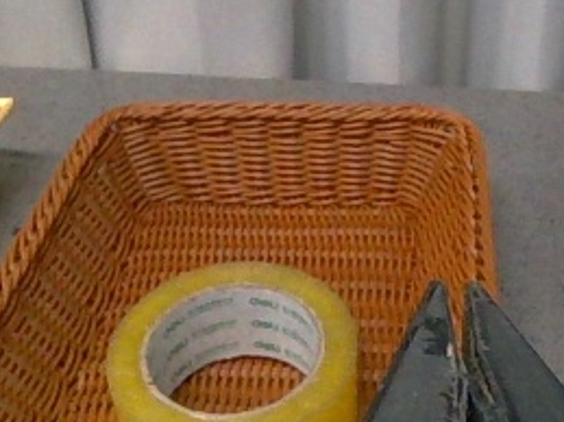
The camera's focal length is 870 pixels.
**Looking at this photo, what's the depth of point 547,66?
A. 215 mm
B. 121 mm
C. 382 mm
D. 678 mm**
D

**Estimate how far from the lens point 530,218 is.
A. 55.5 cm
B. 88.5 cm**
A

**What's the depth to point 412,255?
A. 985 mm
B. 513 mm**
B

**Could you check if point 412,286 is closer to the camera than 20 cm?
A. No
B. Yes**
A

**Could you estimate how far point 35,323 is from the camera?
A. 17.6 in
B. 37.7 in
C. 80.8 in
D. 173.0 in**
A

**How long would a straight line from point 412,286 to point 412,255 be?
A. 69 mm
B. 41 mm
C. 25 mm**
C

